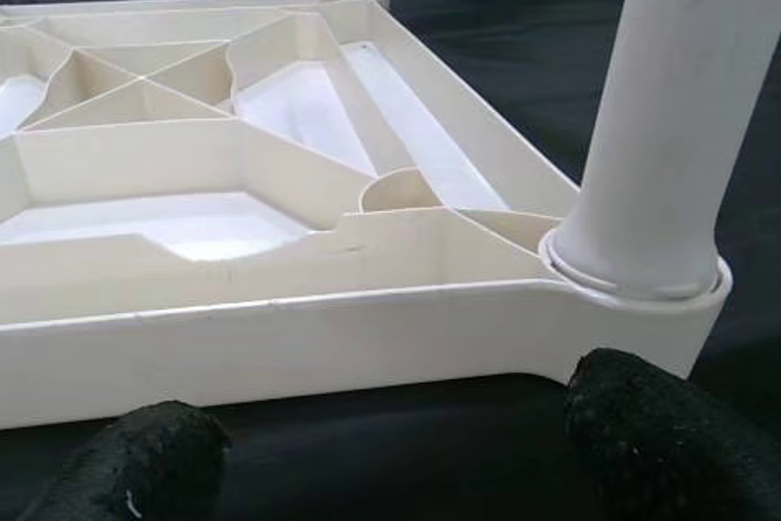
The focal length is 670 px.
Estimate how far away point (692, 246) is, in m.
0.17
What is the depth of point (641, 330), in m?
0.17
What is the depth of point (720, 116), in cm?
14.6
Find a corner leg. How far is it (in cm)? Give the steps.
Position in the image: (666, 147)
Edges: (600, 104), (742, 141)
Apparent span = sqrt((742 - 600)**2 + (141 - 104)**2) = 147 px
Physical span ~ 3.3 cm
Distance from the camera = focal length * physical span / apparent span = 670 * 3.3 / 147 = 15.0 cm
